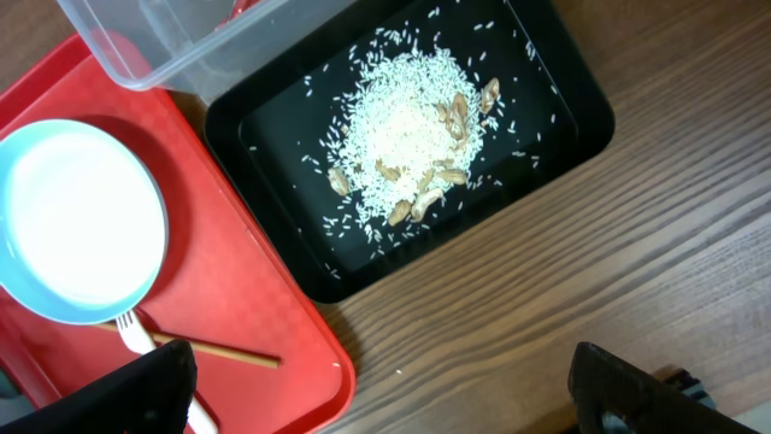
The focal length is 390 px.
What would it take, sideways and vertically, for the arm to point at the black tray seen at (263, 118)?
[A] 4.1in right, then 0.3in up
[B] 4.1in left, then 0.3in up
B
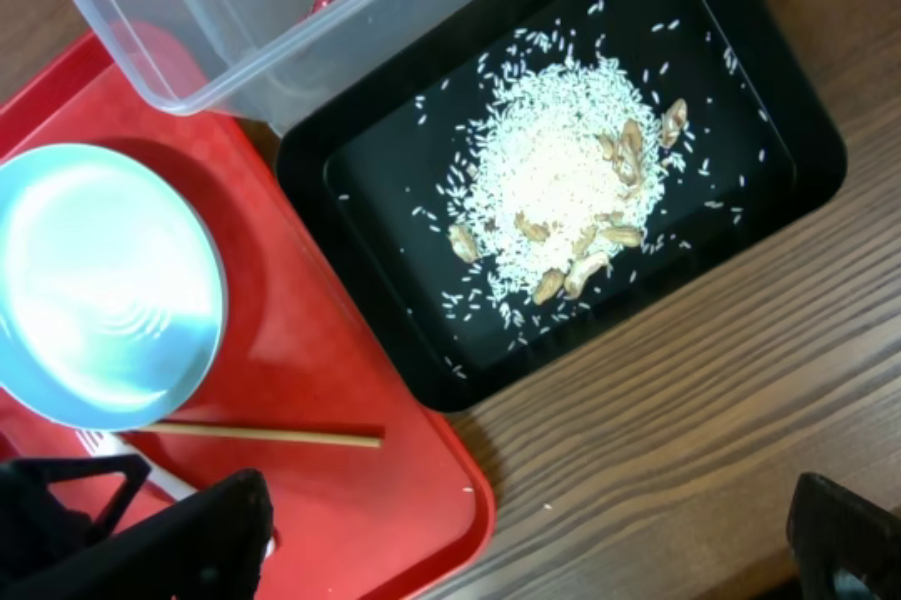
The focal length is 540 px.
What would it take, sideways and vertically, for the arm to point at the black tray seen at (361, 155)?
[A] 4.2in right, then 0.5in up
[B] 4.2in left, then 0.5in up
B
